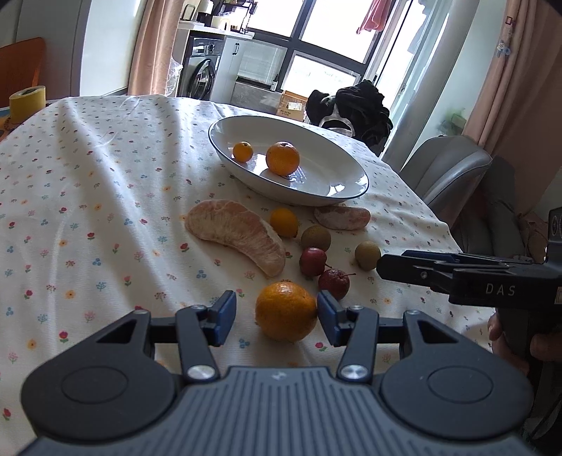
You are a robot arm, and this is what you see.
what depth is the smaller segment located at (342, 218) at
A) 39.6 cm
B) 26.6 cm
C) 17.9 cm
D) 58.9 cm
B
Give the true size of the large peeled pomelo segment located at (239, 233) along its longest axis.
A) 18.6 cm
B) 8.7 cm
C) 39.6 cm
B
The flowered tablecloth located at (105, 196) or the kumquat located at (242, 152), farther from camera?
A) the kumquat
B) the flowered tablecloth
A
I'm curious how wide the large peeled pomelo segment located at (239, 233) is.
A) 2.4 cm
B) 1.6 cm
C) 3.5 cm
C
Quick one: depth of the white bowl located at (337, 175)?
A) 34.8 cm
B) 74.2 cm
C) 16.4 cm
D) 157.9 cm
A
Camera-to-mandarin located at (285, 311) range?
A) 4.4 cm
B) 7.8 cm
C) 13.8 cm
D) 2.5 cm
C
